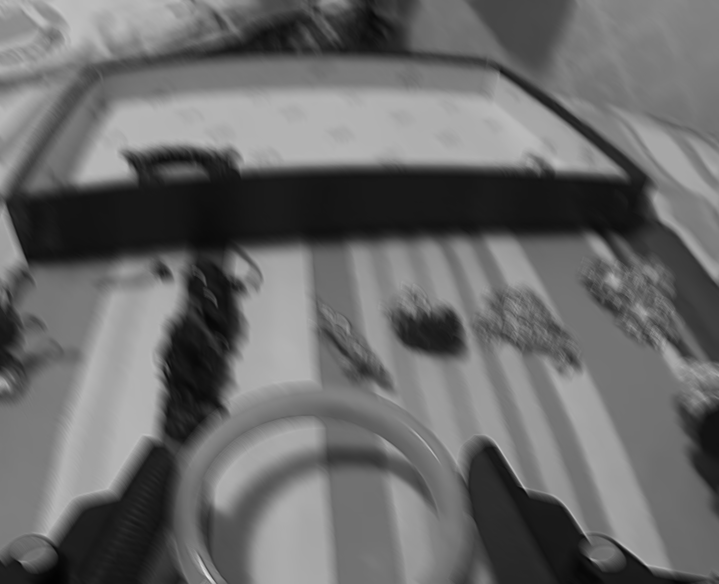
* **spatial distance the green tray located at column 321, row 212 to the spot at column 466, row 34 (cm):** 88.7
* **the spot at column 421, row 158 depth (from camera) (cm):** 31.0
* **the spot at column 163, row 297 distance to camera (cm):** 19.2
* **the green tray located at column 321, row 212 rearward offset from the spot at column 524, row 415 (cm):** 5.6
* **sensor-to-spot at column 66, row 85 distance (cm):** 39.3
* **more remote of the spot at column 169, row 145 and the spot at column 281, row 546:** spot at column 169, row 145
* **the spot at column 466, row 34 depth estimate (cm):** 93.3
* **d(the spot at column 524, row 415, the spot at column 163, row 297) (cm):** 14.1
